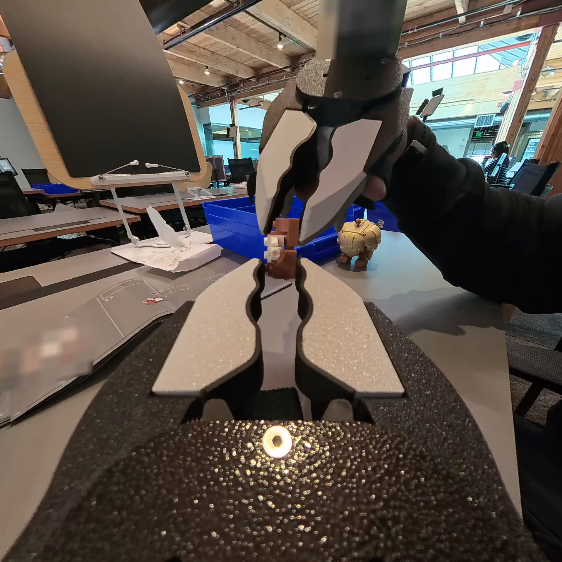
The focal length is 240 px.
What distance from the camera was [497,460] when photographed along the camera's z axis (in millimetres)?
159

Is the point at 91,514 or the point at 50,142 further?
the point at 50,142

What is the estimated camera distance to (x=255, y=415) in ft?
0.624

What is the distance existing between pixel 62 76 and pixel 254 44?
6.345 m

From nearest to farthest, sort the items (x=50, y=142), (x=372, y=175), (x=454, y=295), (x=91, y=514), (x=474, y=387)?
(x=91, y=514) → (x=372, y=175) → (x=474, y=387) → (x=454, y=295) → (x=50, y=142)

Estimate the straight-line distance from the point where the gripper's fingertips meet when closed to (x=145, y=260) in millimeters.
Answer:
422

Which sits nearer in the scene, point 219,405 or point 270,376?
point 219,405

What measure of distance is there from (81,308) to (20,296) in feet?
0.600

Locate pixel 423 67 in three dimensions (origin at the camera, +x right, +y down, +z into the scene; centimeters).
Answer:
(301.8, -451.7, 498.8)

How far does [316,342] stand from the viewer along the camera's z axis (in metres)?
0.076

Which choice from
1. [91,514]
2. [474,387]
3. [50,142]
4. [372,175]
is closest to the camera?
[91,514]

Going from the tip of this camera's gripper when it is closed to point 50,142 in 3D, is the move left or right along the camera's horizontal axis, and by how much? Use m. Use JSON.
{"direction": "left", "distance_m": 0.438}

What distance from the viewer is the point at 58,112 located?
17.80 inches

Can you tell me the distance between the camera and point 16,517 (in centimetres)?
13.7

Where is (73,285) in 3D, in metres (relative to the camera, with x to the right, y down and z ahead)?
(-0.357, 0.008, 0.405)

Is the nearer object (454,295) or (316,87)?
(316,87)

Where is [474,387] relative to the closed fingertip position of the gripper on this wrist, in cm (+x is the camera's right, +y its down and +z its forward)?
(17.2, 10.6, 6.6)

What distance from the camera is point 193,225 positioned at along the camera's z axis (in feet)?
6.748

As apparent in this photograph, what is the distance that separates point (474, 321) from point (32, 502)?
16.90 inches

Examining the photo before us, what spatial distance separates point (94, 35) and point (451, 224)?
2.538 feet

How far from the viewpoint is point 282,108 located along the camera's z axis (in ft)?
0.553

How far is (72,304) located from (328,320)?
1.377ft

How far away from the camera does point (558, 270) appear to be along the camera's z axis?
251 millimetres

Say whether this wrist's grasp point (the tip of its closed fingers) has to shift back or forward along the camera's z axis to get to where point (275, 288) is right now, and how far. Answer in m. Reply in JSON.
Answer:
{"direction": "forward", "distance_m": 0.234}

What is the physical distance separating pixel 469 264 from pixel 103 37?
82.1 centimetres

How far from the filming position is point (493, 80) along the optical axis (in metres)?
4.677

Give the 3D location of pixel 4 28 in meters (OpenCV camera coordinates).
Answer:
(-4.452, -4.070, 3.801)
